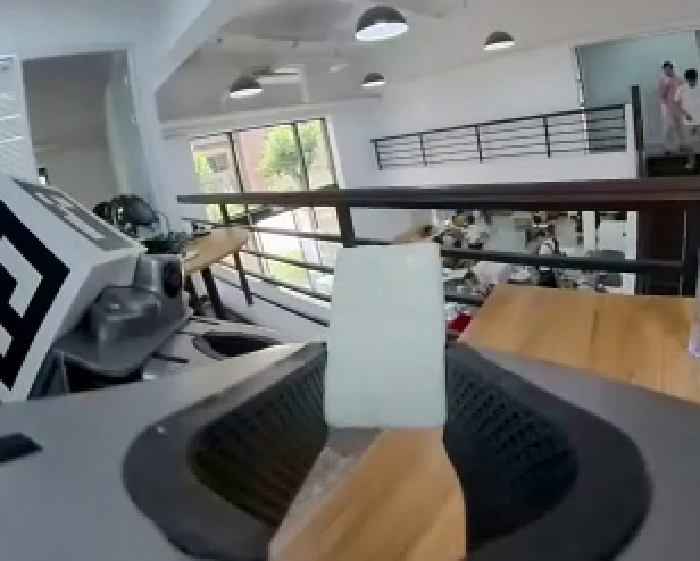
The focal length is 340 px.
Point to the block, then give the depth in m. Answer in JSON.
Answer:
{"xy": [389, 325], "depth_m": 0.107}

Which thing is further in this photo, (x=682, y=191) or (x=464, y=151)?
(x=464, y=151)

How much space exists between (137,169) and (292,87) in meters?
3.546

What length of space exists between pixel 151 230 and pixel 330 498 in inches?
76.46

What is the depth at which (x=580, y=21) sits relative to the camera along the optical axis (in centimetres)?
354.2

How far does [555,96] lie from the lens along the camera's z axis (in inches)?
173.54

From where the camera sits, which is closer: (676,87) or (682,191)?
(682,191)

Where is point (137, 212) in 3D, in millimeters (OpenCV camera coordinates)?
(-1293, -349, 1918)

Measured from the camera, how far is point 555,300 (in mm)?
740

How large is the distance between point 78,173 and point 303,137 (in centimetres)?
386.0

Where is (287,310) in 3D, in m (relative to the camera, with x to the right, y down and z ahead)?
(-0.397, 0.193, 2.247)

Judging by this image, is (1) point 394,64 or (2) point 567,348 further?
(1) point 394,64

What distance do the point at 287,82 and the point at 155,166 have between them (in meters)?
3.579

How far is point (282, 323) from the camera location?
2.216 metres

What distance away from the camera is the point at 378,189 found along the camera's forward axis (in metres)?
1.244

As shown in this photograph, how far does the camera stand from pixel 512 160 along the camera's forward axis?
5331mm

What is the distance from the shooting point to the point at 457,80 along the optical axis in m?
5.185

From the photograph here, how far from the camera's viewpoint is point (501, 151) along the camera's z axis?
534.3 centimetres
